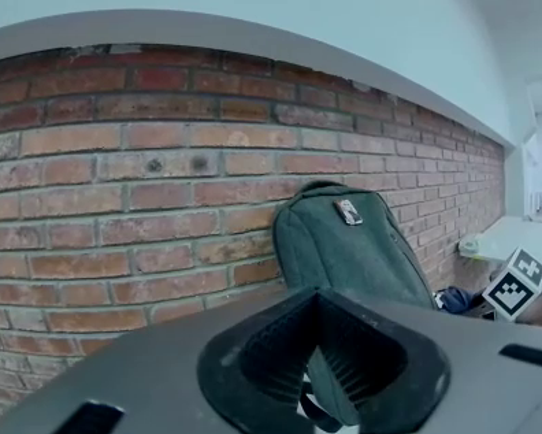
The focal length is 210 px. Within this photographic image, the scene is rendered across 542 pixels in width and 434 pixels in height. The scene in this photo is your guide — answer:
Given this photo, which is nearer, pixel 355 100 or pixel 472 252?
pixel 355 100

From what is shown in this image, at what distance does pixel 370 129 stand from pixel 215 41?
46.5 centimetres

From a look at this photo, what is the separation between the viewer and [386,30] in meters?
0.327

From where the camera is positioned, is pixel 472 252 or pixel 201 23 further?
pixel 472 252

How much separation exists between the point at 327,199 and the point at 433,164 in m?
0.604

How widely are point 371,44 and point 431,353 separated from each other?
0.532 meters

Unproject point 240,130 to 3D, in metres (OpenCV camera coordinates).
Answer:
(-0.068, -0.178, 0.411)

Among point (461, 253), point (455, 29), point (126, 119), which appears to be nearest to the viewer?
point (126, 119)

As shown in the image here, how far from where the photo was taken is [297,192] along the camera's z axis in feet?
1.531

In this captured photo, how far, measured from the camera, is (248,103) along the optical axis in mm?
407

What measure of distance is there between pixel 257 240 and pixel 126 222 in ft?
0.850

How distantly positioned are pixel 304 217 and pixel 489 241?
1.102 m

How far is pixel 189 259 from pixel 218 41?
0.416 metres

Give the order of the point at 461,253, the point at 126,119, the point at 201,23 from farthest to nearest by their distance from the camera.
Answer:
1. the point at 461,253
2. the point at 126,119
3. the point at 201,23

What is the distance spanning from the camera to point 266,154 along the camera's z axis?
0.436 metres

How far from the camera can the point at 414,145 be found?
23.75 inches

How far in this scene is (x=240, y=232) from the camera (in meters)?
0.436

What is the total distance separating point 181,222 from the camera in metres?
0.396

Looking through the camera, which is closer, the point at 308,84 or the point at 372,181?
the point at 308,84

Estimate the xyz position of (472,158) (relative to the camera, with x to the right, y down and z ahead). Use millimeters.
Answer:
(1160, -315, 815)

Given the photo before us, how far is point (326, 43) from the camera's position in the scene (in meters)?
0.297

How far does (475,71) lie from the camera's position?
0.527 m

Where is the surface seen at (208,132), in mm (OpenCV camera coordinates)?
(-129, -165, 391)
